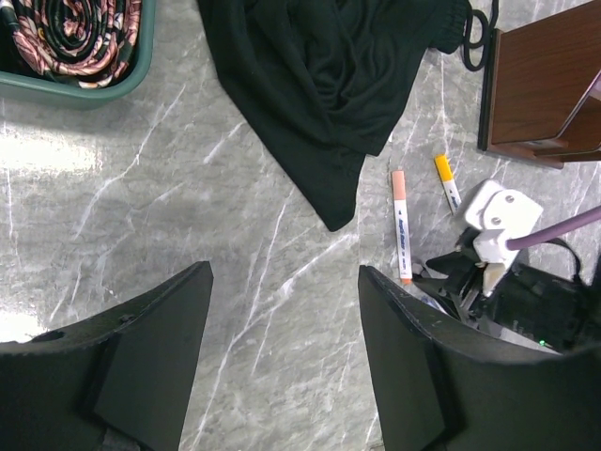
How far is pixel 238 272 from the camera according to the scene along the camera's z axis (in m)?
0.307

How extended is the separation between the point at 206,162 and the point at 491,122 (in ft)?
1.144

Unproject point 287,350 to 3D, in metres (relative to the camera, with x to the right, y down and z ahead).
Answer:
(-0.011, 0.113, 0.339)

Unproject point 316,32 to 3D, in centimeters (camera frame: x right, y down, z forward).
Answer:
(1.3, -14.8, 27.7)

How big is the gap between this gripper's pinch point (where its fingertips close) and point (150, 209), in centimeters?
15.8

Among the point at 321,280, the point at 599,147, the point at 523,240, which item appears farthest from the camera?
the point at 599,147

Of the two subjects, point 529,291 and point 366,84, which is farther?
point 366,84

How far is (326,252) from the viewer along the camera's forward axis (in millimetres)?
351

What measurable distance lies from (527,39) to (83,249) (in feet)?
1.611

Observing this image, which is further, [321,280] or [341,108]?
[321,280]

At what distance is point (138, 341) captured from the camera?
0.082m

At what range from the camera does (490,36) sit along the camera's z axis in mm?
446

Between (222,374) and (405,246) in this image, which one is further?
(405,246)

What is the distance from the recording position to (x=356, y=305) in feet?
1.236

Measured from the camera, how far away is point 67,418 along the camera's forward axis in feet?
0.200

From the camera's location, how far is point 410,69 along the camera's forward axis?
1.129 ft

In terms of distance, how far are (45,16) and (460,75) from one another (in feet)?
1.339

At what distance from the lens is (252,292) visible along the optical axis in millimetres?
315

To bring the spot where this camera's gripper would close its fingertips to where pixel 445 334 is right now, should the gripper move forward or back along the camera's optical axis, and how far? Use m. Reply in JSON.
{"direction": "back", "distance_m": 0.070}

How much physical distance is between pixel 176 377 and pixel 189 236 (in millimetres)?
185

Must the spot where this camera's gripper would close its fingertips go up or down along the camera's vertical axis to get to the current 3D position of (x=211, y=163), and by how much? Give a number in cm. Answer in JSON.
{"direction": "up", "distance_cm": 6.8}

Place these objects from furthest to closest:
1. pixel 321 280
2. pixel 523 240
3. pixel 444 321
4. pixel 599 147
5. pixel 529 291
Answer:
pixel 599 147 → pixel 321 280 → pixel 529 291 → pixel 523 240 → pixel 444 321

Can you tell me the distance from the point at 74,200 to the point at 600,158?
0.619m

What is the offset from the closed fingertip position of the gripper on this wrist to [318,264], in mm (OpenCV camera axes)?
(24, 17, 198)

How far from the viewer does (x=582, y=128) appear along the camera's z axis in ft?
1.455

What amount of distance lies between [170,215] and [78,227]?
0.198ft

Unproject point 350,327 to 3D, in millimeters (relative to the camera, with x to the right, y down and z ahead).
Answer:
(53, 102, 376)
